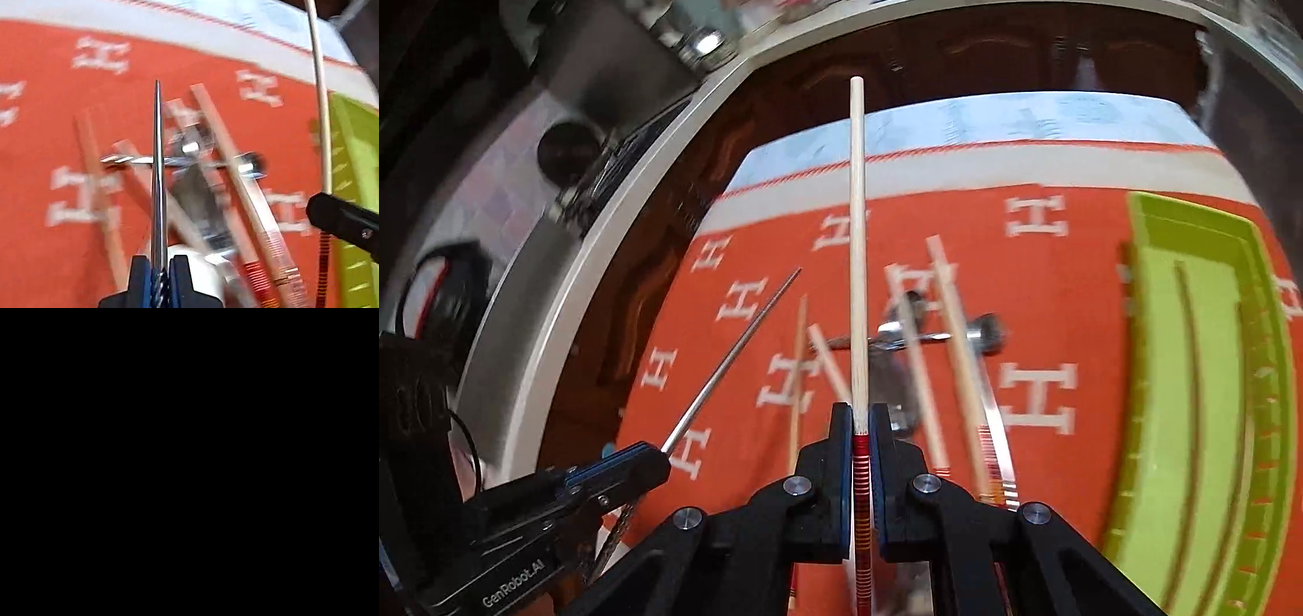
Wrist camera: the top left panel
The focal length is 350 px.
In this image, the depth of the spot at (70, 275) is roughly 20.4 centimetres.
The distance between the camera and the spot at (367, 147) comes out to 42.2 centimetres.
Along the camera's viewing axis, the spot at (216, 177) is 29.1 centimetres out.
